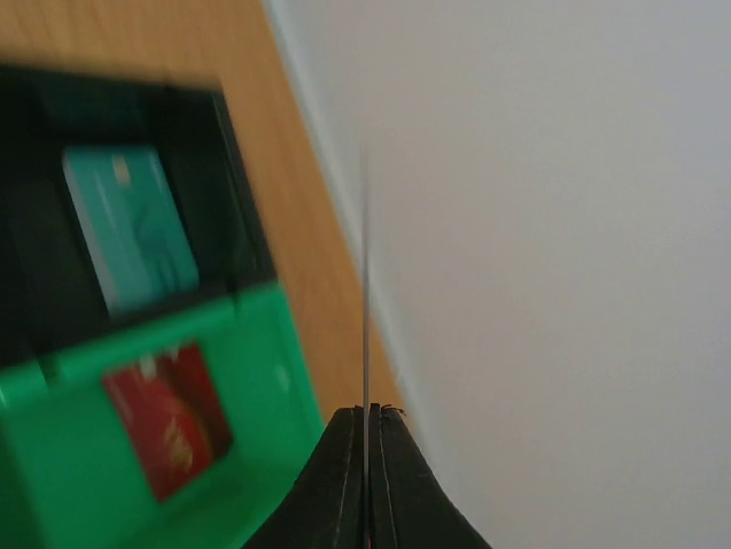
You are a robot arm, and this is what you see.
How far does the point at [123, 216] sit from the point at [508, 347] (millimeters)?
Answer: It comes to 334 mm.
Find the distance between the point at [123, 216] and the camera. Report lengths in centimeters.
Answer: 26.3 cm.
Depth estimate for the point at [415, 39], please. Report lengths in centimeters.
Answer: Its depth is about 38.0 cm.
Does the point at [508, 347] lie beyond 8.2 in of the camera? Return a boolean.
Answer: true
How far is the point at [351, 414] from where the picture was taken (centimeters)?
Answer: I'd say 9.1 cm.
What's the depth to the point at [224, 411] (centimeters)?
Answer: That's 30.3 cm.
